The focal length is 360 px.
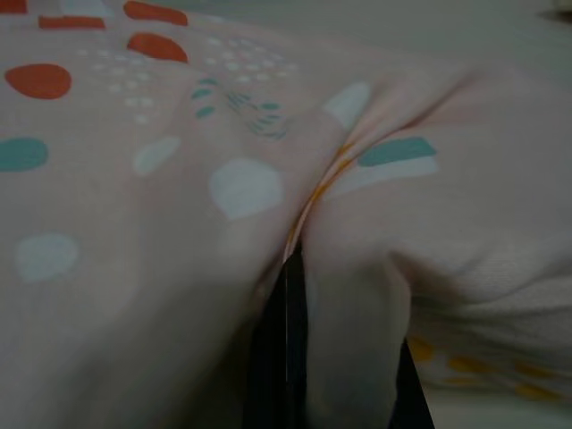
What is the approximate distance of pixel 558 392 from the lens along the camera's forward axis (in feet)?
0.343

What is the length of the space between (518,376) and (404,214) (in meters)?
0.064

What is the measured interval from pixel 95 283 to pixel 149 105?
0.058 m

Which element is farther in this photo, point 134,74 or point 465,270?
point 134,74

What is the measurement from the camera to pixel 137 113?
0.106 m

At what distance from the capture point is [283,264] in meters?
0.077

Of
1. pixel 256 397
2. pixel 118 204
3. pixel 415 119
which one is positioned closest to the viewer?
pixel 256 397

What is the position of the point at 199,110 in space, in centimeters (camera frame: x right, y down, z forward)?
(-2.6, -3.0, 11.0)

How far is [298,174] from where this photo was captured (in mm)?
92

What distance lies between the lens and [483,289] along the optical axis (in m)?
0.065

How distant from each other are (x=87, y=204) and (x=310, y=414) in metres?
0.067

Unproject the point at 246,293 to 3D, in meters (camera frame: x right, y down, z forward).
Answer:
(-0.008, 0.018, 0.077)

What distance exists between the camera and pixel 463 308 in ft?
0.229

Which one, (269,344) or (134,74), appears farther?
(134,74)

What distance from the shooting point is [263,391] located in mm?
60

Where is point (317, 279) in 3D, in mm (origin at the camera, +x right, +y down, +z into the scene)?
(6, 13, 70)

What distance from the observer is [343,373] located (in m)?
0.062

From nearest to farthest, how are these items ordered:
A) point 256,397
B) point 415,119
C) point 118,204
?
point 256,397 → point 118,204 → point 415,119

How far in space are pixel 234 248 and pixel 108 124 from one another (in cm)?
5.5

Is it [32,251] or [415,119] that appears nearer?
[32,251]

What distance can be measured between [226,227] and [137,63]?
77 mm

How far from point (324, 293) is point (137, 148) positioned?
6.5 centimetres

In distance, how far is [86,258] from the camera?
0.252 feet
